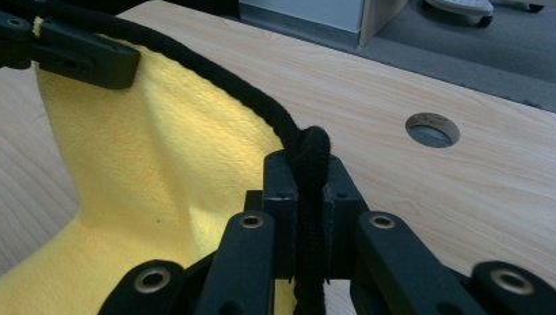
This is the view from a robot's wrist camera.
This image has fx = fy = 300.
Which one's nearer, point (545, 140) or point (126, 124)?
Should be point (126, 124).
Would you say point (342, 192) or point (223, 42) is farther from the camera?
Point (223, 42) is further away.
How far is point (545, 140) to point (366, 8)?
About 1273 millimetres, straight-line.
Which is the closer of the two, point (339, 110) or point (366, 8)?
It's point (339, 110).
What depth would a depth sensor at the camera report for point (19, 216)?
It's roughly 254 millimetres from the lens.
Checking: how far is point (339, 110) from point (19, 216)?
About 316 millimetres, straight-line.
